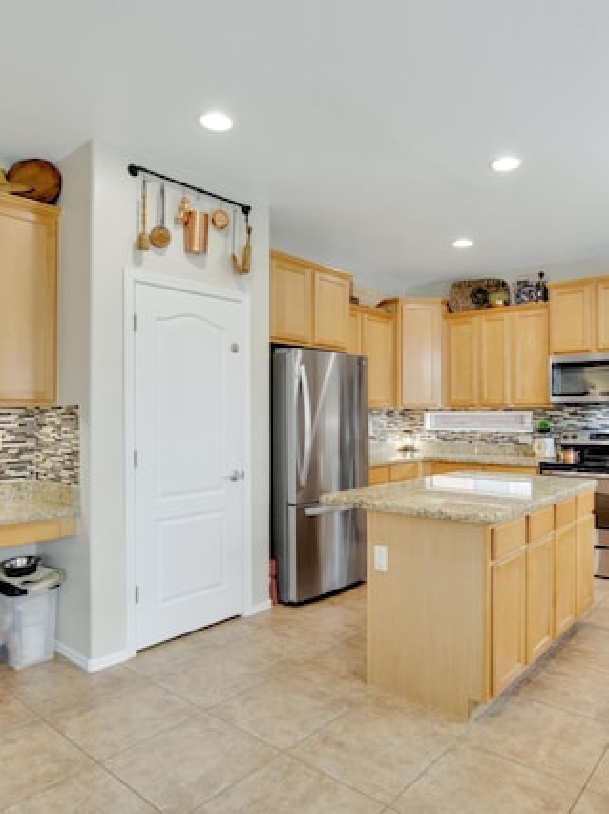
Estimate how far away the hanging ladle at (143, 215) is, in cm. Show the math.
Endpoints: (143, 179), (143, 251)
Real span ≈ 37.8 cm
Apparent span = 251 - 179 = 72 px
Focal length ≈ 600 px
Distance = focal length × real span / apparent span = 600 × 37.8 / 72 = 315.0 cm
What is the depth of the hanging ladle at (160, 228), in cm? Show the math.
Endpoints: (165, 184), (153, 247)
Real span ≈ 33.9 cm
Apparent span = √((165 - 153)² + (247 - 184)²) = 64 px
Distance = focal length × real span / apparent span = 600 × 33.9 / 64 = 317.8 cm
